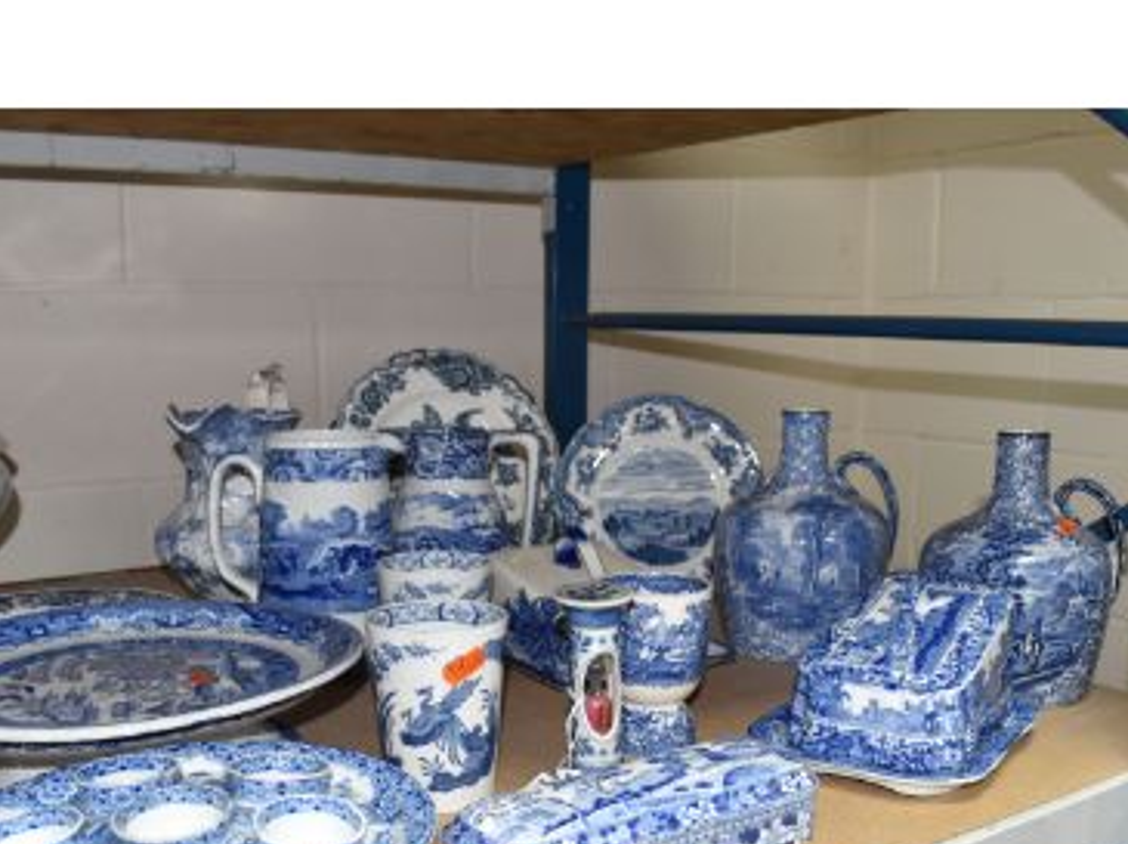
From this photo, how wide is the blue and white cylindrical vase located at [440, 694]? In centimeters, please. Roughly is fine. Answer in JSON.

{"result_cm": 7}

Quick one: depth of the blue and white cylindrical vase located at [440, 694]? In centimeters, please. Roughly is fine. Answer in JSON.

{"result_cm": 107}

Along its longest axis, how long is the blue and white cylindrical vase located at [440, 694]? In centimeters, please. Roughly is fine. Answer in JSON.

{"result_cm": 12}

